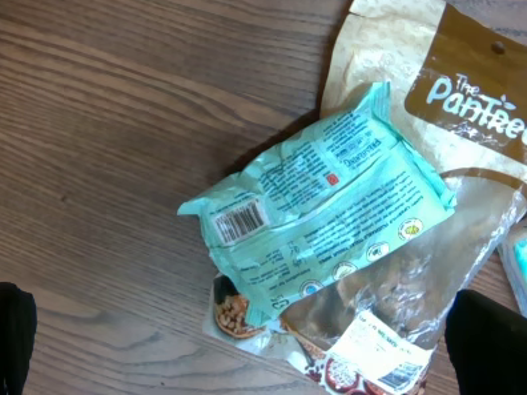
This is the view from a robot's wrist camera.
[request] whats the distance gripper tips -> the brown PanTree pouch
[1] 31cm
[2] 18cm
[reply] [2]
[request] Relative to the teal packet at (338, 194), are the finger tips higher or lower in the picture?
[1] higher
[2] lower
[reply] [2]
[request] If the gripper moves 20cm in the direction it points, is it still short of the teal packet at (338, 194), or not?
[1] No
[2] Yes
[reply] [1]
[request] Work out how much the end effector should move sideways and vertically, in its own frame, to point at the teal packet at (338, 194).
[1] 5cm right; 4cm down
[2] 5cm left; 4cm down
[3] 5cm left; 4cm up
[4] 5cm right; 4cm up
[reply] [1]
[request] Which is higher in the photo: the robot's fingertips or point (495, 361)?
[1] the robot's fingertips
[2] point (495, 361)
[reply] [1]
